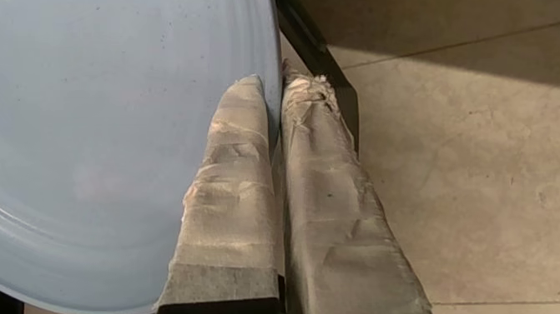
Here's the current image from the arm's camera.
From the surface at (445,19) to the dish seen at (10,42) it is 526 mm.
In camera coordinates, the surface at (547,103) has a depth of 612 mm.
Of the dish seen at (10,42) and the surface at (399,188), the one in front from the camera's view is the dish seen at (10,42).
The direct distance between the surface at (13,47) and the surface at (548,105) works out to 581 mm.
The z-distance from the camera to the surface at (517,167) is 651 mm.
